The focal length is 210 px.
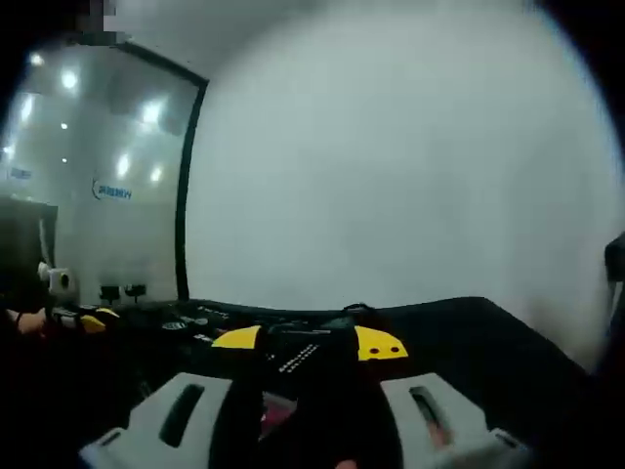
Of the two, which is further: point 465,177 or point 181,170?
point 181,170

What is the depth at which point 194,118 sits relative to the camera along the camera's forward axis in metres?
1.044

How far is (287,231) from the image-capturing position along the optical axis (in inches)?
27.63

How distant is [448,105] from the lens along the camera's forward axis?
0.416m

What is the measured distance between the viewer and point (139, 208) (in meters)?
0.762

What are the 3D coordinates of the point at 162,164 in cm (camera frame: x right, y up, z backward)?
(-82.7, 39.2, -87.7)

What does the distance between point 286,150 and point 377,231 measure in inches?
17.49

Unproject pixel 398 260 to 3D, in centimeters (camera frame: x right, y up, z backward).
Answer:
(23.0, -6.7, -50.9)

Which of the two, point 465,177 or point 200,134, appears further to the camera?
point 200,134

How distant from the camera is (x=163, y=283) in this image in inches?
33.32

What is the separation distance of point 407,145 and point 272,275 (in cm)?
61.7

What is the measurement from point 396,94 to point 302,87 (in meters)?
0.404

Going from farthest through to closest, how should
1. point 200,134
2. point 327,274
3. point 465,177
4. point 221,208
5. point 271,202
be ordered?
1. point 200,134
2. point 221,208
3. point 271,202
4. point 327,274
5. point 465,177

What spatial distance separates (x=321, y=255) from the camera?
0.632 meters

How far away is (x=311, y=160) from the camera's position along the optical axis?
664 mm

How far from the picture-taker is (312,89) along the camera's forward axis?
675mm

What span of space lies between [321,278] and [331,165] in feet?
1.169

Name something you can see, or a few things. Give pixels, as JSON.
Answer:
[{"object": "glass partition", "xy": [97, 187]}, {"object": "toolbox", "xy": [293, 327]}]
